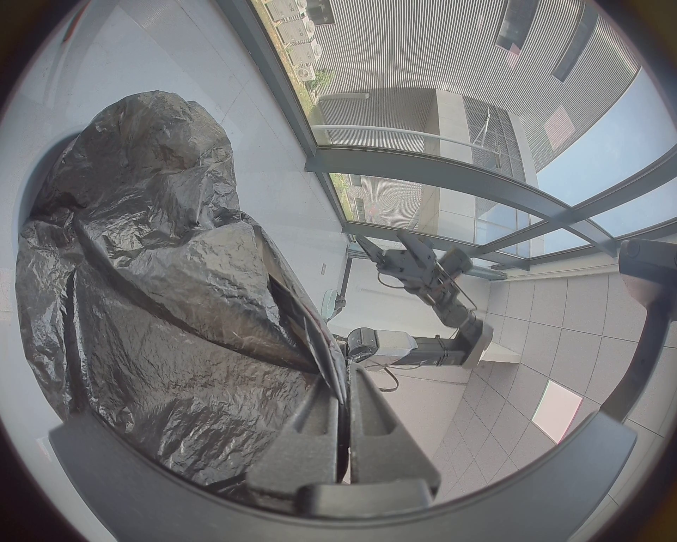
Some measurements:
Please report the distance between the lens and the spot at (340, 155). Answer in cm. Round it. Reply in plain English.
It's 100 cm away.
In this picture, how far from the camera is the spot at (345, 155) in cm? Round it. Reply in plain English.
Maybe 100 cm.
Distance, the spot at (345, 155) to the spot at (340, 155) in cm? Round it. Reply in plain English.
They're about 3 cm apart.
